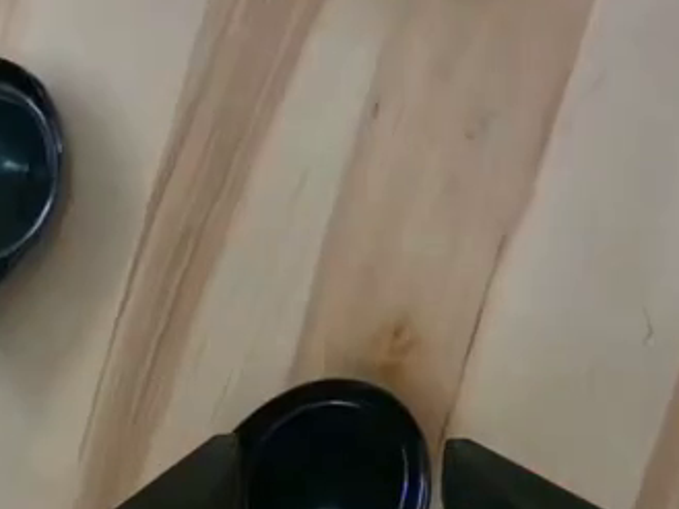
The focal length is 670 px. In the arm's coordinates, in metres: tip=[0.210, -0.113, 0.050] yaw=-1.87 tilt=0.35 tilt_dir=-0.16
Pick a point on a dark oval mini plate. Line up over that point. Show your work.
Dark oval mini plate: pixel (333, 448)
Where the gripper would land: (337, 432)
Error right in the image: about -0.001 m
Error up in the image: about -0.003 m
Image right, in the arm's axes = (cos(yaw), sin(yaw)) = (cos(-1.87), sin(-1.87)) = (-0.295, -0.956)
Image up, in the arm's axes = (-sin(yaw), cos(yaw)) = (0.956, -0.295)
Move = error right * image right + error up * image up = -0.001 * (-0.295, -0.956) + (-0.003) * (0.956, -0.295) = (-0.003, 0.002) m
Target = tip + move = (0.210, -0.113) + (-0.003, 0.002) = (0.207, -0.111) m
Length of the move = sqrt((-0.003)^2 + 0.002^2) = 0.004 m
Already lined up (within 0.02 m)? 0.004 < 0.02, so yes
